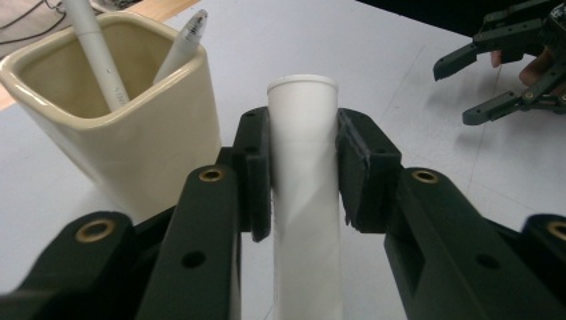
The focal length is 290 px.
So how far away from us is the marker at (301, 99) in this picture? 99 mm
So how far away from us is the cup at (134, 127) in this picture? 135 mm
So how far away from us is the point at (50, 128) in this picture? 139 mm
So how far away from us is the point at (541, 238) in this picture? 60 mm
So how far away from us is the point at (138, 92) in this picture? 210 mm
